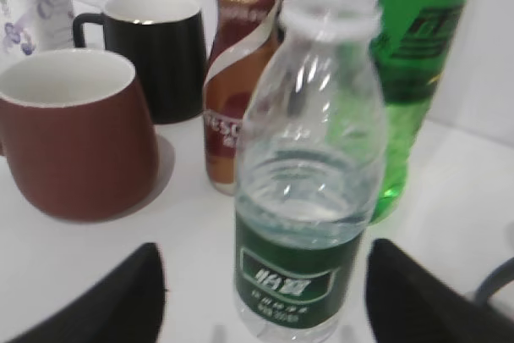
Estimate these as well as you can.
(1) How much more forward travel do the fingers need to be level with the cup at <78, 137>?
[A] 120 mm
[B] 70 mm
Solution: [A]
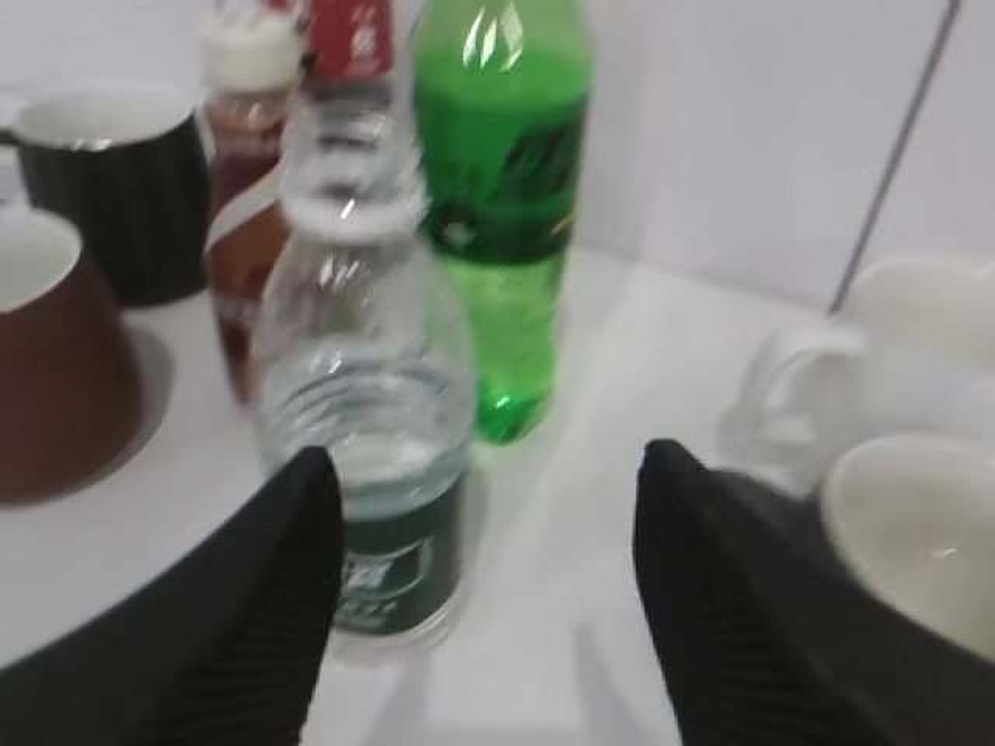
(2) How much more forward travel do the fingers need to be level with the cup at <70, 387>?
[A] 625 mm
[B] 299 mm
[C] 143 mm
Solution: [C]
